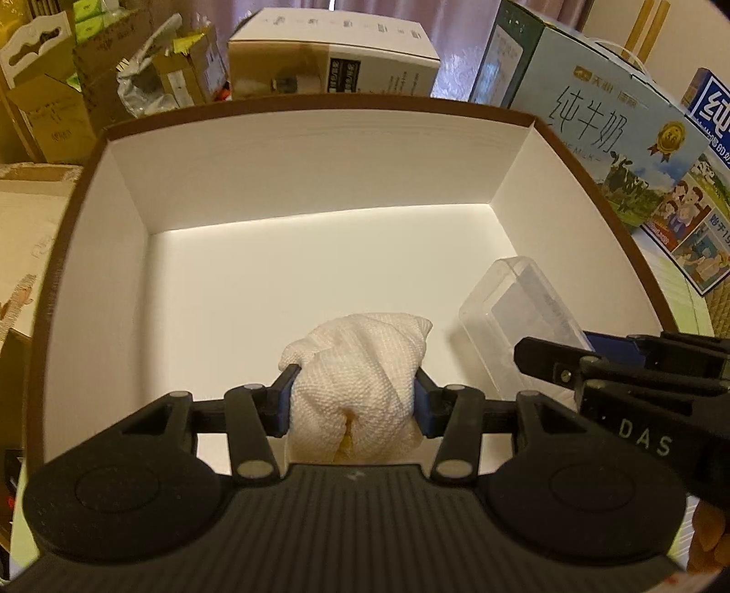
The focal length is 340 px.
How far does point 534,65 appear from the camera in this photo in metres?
0.21

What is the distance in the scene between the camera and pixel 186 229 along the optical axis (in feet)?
0.88

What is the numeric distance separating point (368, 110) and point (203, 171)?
0.13 meters

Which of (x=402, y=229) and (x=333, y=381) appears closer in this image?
(x=333, y=381)

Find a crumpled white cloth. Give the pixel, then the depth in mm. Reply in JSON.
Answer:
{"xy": [360, 382], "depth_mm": 119}

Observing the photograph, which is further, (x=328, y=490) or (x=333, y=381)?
(x=333, y=381)

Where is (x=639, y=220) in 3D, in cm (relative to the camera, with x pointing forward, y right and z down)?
(34.3, 38.8, -9.9)

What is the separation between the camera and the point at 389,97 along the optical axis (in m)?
0.21

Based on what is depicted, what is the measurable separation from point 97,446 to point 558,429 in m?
0.12

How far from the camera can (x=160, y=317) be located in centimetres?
23.0

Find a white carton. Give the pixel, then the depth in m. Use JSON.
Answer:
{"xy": [328, 59], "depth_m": 0.234}

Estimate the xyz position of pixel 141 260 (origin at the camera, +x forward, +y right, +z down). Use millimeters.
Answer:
(237, -176, -26)

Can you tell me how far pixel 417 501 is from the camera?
5.3 centimetres

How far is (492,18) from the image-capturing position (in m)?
0.82

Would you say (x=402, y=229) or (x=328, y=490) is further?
(x=402, y=229)

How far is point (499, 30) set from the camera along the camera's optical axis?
256mm

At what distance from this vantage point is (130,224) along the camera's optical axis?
0.716ft

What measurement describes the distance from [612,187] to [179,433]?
448 millimetres

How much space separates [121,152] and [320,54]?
0.17 meters
